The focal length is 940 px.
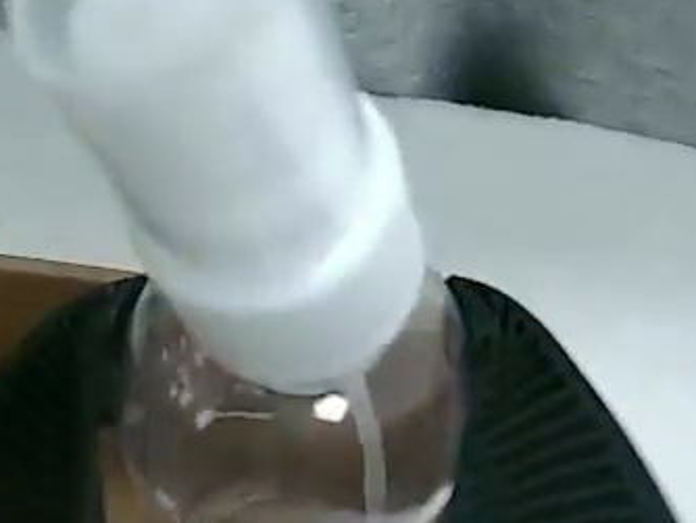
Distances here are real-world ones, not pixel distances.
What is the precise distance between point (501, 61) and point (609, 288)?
69 millimetres

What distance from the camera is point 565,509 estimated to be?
0.092 metres

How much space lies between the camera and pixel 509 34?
0.842 ft

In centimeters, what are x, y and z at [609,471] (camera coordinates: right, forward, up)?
(2.5, 9.7, -2.0)

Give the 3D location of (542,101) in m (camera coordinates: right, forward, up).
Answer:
(0.056, 0.274, 0.046)

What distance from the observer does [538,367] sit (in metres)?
0.112

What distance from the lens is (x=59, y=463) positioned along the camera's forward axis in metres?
0.094

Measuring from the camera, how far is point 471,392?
10.8cm

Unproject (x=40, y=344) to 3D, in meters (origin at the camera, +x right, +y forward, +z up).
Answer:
(-0.036, 0.111, -0.010)

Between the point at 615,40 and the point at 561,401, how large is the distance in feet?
0.549

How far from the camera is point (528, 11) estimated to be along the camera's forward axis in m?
0.249

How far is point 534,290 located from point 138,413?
0.501 ft

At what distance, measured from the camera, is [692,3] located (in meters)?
0.233

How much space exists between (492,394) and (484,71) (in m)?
0.178

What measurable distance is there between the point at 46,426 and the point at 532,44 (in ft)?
0.638

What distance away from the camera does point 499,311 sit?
0.122m

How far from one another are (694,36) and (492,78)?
54 millimetres

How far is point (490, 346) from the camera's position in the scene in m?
0.115
